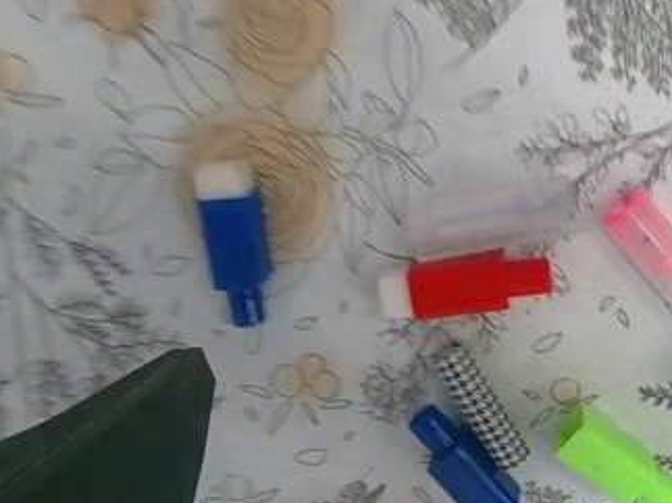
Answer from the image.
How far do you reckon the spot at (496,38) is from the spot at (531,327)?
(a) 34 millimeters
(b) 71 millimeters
b
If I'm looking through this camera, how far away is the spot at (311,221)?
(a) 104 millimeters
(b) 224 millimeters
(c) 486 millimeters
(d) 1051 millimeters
b
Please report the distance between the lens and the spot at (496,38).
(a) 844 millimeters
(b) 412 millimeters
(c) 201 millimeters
c
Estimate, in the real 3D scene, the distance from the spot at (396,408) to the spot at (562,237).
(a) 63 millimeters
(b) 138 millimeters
a
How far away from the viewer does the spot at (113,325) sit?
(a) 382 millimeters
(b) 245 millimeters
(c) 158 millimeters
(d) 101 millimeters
b
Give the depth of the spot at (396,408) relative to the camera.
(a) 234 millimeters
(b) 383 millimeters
a
